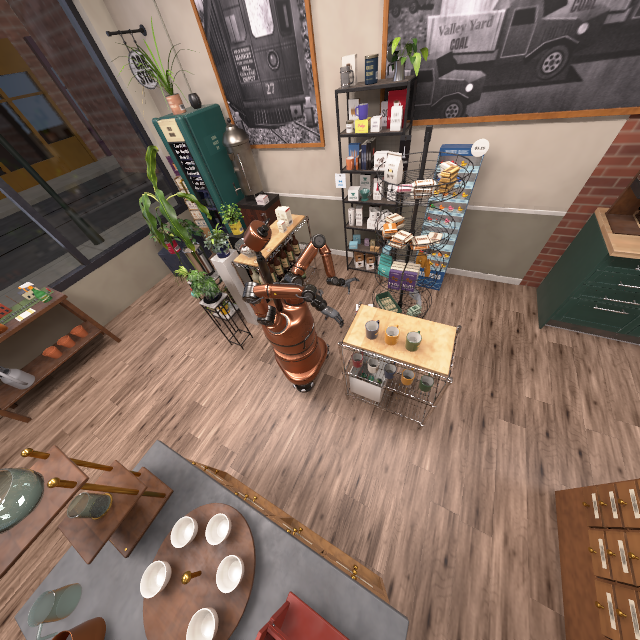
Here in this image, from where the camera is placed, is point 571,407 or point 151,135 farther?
point 151,135

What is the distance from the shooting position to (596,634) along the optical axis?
106.6cm

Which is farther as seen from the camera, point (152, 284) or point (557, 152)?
point (152, 284)

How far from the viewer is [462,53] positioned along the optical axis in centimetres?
167.3

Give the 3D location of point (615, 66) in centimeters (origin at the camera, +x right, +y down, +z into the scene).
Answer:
(180.7, -155.0, 145.3)

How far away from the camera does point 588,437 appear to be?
1.710 m

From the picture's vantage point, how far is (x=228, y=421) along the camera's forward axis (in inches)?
85.05

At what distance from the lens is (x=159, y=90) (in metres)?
2.893

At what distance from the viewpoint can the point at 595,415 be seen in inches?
70.44

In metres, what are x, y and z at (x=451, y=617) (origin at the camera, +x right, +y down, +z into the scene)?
(0.714, 1.615, 1.291)

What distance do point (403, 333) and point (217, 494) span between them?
122.9 cm

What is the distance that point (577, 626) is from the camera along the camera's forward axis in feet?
3.802

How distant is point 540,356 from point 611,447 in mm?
739

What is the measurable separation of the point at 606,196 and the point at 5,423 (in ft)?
19.538

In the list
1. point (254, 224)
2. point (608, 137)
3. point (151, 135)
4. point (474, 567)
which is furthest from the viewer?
point (151, 135)

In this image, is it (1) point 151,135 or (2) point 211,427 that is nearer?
(2) point 211,427

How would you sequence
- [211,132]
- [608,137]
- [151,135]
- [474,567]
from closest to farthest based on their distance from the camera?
[474,567] < [608,137] < [211,132] < [151,135]

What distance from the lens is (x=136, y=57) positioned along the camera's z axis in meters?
2.486

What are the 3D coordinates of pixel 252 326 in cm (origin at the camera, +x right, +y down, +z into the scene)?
(-81.3, 7.8, 286.5)

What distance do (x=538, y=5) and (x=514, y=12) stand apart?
0.116m

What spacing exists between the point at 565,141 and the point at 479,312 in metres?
1.468

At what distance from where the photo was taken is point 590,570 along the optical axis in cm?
117.5

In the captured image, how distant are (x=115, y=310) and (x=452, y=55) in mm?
4507
